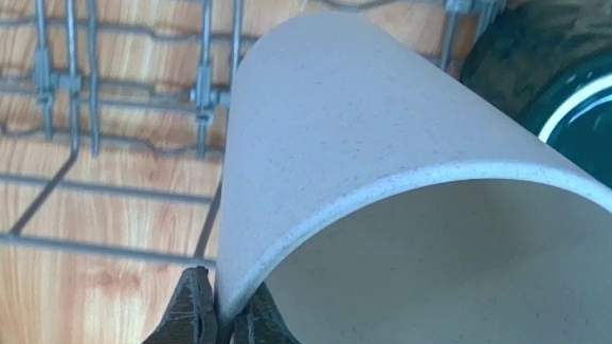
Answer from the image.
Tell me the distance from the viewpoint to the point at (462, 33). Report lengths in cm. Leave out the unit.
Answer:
34.1
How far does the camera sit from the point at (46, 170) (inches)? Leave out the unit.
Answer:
15.0
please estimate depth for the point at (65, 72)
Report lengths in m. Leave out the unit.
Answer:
0.353
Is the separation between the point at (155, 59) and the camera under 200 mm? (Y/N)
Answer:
N
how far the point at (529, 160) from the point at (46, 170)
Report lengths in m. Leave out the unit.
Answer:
0.324
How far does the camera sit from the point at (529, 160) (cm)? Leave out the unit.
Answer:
11.3
